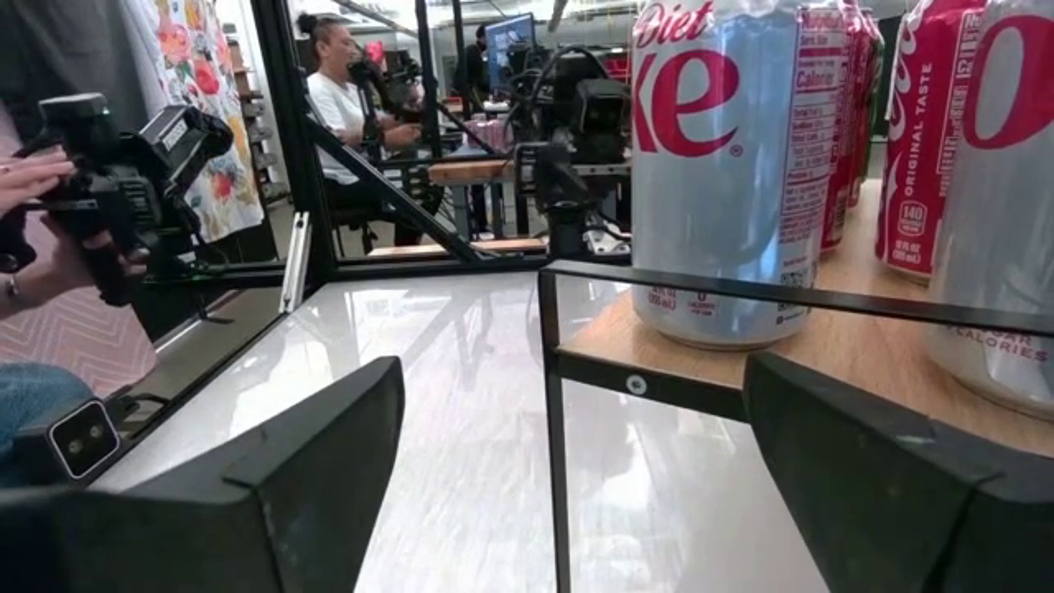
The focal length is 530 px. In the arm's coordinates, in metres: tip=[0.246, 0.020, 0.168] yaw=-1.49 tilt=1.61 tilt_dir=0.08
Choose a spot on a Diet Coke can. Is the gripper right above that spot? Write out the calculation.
Diet Coke can: at (736, 65)
Spot straight below the gripper: below the image
Offset right in the image ≈ 0.051 m
Offset up in the image ≈ 0.066 m
Image right, in the arm's axes = (cos(yaw), sin(yaw)) = (cos(-1.49), sin(-1.49)) = (0.081, -0.997)
Image up, in the arm's axes = (-sin(yaw), cos(yaw)) = (0.997, 0.081)
Move = offset right * image right + offset up * image up = 0.051 * (0.081, -0.997) + 0.066 * (0.997, 0.081) = (0.070, -0.046) m
New position = tip + move = (0.246, 0.020) + (0.070, -0.046) = (0.316, -0.026) m
Distance to move = sqrt(0.070^2 + (-0.046)^2) = 0.084 m
Lined up (within 0.02 m)? 0.084 >= 0.02, so no
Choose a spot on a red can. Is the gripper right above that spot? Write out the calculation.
Red can: at (939, 40)
Spot straight below the gripper: below the image
Offset right in the image ≈ 0.153 m
Offset up in the image ≈ 0.130 m
Image right, in the arm's axes = (cos(yaw), sin(yaw)) = (cos(-1.49), sin(-1.49)) = (0.081, -0.997)
Image up, in the arm's axes = (-sin(yaw), cos(yaw)) = (0.997, 0.081)
Move = offset right * image right + offset up * image up = 0.153 * (0.081, -0.997) + 0.130 * (0.997, 0.081) = (0.142, -0.142) m
New position = tip + move = (0.246, 0.020) + (0.142, -0.142) = (0.388, -0.122) m
Distance to move = sqrt(0.142^2 + (-0.142)^2) = 0.201 m
Lined up (within 0.02 m)? 0.201 >= 0.02, so no
